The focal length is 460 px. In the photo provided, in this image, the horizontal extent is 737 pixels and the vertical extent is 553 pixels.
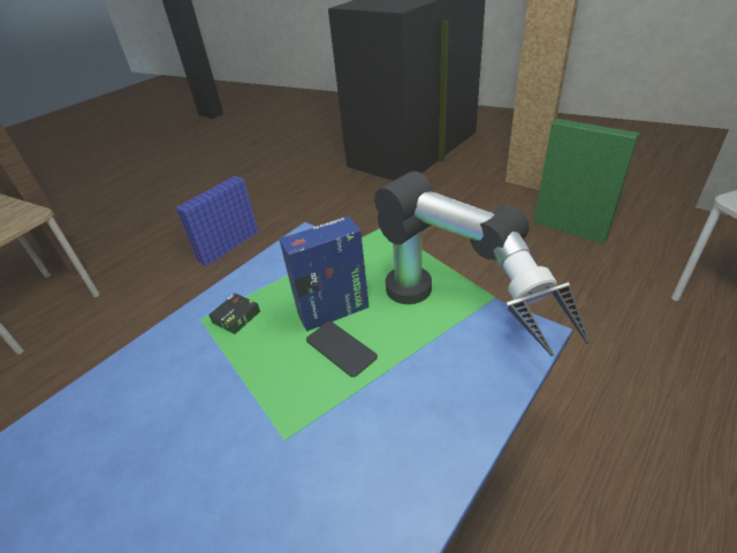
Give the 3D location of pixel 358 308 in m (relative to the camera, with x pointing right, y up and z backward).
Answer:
(-0.022, -0.071, -1.033)

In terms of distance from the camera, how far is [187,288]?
216.8 cm

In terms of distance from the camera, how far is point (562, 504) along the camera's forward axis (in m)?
1.299

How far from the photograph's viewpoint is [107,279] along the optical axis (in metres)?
2.272

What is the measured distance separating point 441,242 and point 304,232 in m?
1.450

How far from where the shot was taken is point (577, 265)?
6.800 feet

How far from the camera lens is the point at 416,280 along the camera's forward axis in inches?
40.54

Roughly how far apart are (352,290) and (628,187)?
86.10 inches

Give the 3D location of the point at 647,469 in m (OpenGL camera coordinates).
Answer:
(0.818, -0.565, -1.354)

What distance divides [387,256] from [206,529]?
716 mm

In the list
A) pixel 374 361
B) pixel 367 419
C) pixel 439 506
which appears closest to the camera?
pixel 439 506

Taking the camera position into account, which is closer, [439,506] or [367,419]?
[439,506]

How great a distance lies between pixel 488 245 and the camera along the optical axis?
915 mm

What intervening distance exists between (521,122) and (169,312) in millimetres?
1978

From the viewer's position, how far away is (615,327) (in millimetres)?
1777

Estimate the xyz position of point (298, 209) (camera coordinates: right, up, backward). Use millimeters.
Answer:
(-398, 385, -2638)

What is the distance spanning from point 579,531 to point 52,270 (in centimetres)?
256.5

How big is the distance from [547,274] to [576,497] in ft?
2.729

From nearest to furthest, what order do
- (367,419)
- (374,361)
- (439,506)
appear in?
(439,506)
(367,419)
(374,361)

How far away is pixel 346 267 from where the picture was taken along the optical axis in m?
0.950

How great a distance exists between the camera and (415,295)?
1.023 metres

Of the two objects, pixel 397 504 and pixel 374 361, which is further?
pixel 374 361
